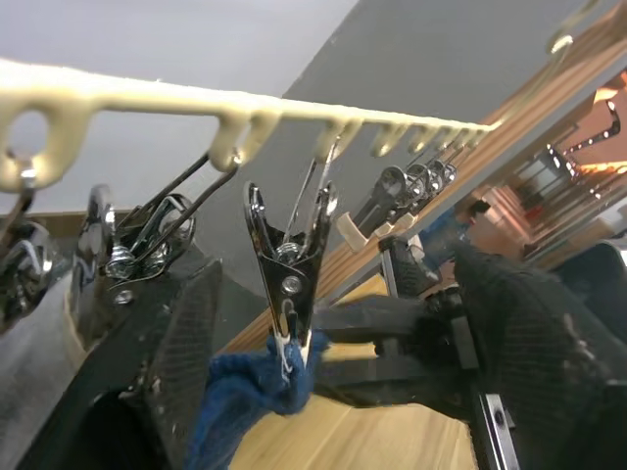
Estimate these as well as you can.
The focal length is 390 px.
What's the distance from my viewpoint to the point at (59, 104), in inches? Roughly 2.4 inches
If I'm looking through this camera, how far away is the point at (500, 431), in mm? Roughly 132 millimeters
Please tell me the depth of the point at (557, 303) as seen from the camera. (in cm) Roughly 6.9 centimeters
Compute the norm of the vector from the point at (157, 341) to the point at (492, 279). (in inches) Roughly 2.7 inches
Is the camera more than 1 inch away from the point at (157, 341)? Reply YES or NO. YES
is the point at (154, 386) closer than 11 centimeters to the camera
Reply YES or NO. YES
